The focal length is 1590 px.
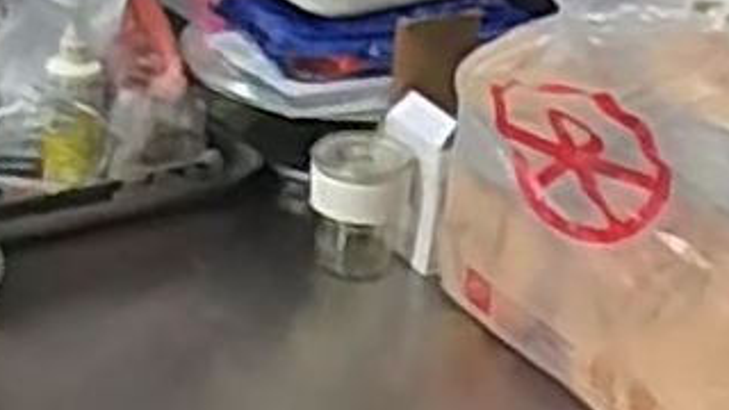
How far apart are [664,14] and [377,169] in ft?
1.065

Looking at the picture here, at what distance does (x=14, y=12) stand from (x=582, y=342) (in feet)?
2.010

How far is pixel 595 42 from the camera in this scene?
1135 millimetres

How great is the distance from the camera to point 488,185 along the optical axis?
1259 millimetres

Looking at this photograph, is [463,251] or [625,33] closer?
[625,33]

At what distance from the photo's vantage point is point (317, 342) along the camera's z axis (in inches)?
57.17

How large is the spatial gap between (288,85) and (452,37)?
15.3 centimetres

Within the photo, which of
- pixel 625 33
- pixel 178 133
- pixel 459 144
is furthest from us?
pixel 178 133

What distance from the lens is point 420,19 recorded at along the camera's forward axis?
1402 millimetres

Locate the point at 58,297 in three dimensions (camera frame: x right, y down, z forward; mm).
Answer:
(-257, 77, 1336)

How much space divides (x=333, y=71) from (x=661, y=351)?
16.74 inches

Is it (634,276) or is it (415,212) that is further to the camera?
(415,212)

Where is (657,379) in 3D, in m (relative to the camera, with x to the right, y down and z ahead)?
(0.213, 0.127, 1.154)

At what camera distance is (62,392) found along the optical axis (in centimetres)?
136.8

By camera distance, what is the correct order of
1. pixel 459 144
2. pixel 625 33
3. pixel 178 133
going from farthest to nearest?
pixel 178 133 > pixel 459 144 > pixel 625 33

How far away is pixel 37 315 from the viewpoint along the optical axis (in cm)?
132.4

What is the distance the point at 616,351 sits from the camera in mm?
1175

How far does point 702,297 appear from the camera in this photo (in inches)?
44.18

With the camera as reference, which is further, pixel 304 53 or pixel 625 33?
pixel 304 53

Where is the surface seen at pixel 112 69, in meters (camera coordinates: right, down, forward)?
(-0.229, -0.124, 1.448)

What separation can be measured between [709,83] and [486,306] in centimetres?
32.1

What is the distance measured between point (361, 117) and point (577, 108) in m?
0.320

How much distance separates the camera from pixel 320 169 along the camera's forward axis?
136.7cm
